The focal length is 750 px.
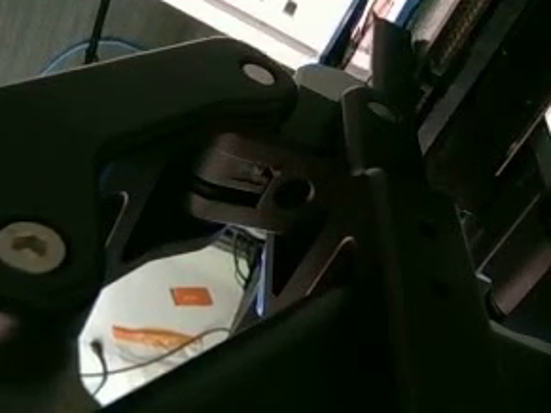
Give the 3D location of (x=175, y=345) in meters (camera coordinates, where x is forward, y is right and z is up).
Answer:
(1.831, -0.228, -0.323)

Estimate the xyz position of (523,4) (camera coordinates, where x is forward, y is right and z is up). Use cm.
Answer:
(11.8, 4.1, 3.3)

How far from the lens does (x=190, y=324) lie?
1.779m

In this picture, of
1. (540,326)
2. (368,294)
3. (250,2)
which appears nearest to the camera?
(368,294)

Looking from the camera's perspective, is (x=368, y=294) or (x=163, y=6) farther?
(x=163, y=6)

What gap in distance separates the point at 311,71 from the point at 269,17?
1.394 ft

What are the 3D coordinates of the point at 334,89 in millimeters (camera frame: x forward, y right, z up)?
(126, 10, 20)

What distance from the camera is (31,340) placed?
2.88 inches

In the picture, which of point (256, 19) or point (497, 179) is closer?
point (497, 179)

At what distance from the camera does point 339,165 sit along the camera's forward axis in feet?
0.373

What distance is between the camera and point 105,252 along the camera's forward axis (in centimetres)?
7.9

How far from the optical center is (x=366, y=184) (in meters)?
0.097

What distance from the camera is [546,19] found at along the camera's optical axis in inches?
4.63

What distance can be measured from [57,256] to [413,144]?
5.7 centimetres

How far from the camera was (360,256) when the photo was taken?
9.2cm

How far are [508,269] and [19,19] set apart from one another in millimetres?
1582

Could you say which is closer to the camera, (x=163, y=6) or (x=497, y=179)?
(x=497, y=179)

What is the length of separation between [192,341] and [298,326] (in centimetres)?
176.4

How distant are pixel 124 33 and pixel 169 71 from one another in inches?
58.11

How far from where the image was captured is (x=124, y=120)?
0.094 meters

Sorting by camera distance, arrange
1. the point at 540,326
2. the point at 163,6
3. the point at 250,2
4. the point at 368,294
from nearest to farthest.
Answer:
the point at 368,294
the point at 540,326
the point at 250,2
the point at 163,6

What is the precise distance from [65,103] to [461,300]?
52mm

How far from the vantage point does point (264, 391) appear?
0.244ft
